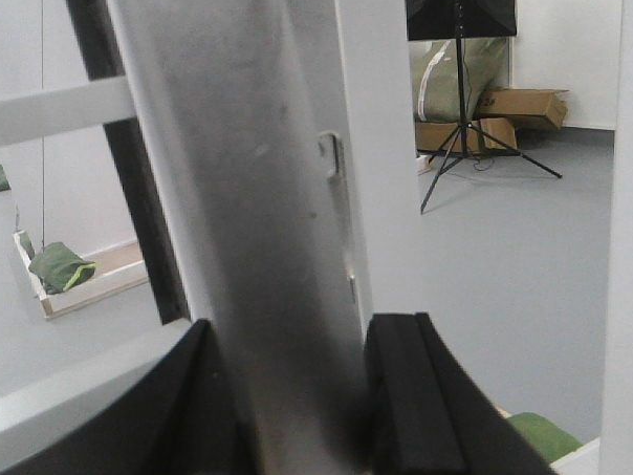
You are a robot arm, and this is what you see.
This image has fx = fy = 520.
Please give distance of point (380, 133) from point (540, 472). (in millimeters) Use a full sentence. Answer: Between point (380, 133) and point (540, 472), the distance is 199 mm.
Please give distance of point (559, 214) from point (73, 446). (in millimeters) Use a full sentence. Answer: Between point (559, 214) and point (73, 446), the distance is 2524 mm.
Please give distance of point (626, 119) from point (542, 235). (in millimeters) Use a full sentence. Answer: Between point (626, 119) and point (542, 235), the distance is 1947 mm.
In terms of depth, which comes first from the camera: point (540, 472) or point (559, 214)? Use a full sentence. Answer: Depth-wise, of point (540, 472) and point (559, 214), the nearer is point (540, 472).
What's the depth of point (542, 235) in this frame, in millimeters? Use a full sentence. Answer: Relative to the camera, point (542, 235) sits at a depth of 2175 mm.
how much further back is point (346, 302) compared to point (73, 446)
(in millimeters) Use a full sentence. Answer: Seen from the camera, point (346, 302) lies further off than point (73, 446) by about 34 mm.
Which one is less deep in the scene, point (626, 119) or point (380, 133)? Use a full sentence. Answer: Comparing point (626, 119) and point (380, 133), the smaller distance from the camera belongs to point (380, 133).
